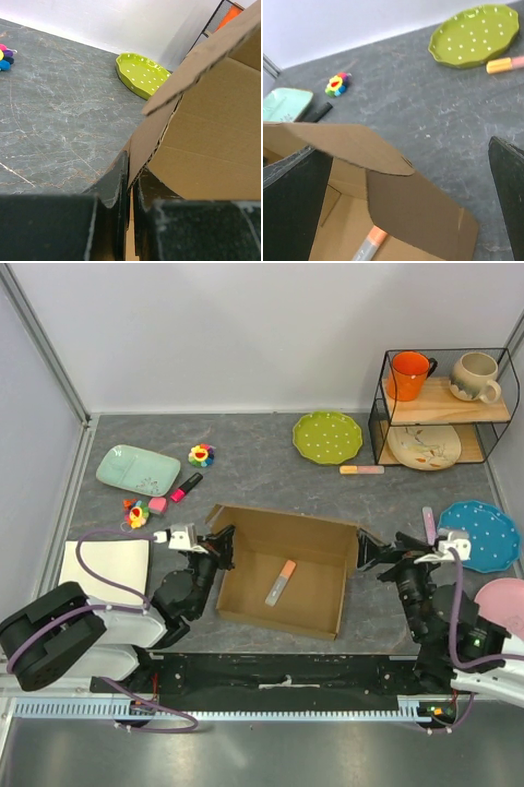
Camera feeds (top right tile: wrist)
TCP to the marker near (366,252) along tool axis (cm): 0.6
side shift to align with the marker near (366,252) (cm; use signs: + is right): -6.1
